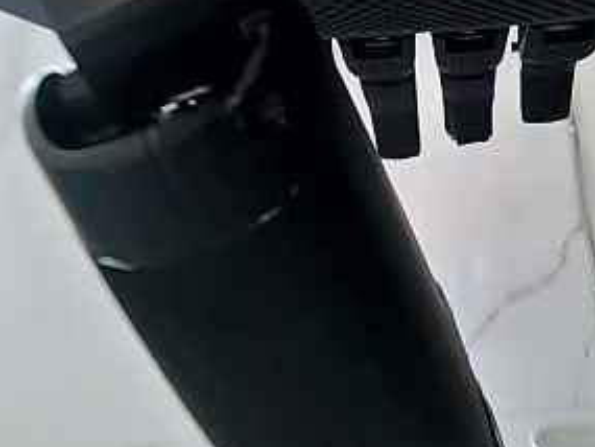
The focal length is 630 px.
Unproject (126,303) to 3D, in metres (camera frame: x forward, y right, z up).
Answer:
(0.065, -0.017, -0.008)

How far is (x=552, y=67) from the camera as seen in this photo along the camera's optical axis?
5.74 inches

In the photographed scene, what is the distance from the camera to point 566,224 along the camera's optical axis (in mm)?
787

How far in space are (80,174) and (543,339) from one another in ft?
2.72

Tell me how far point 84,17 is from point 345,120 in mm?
26

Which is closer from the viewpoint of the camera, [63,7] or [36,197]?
[63,7]

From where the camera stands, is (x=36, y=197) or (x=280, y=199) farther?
(x=36, y=197)

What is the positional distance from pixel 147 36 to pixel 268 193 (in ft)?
0.06

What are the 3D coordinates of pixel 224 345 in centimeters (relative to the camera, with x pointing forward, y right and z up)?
(6.3, -0.7, -1.2)

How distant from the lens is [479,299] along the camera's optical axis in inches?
32.34

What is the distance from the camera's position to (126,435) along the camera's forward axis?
955mm

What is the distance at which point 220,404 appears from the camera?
0.220ft

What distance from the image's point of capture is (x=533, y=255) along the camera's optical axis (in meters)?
0.80

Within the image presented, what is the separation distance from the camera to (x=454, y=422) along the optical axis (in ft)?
0.23

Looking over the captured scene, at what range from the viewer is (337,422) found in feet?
0.22

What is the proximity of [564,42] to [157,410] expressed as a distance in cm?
90.4

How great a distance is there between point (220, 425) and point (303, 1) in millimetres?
48

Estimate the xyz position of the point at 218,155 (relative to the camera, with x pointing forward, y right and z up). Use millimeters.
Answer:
(56, -7, 6)

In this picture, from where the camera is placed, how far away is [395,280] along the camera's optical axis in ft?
0.21

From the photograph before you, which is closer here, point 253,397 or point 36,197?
point 253,397
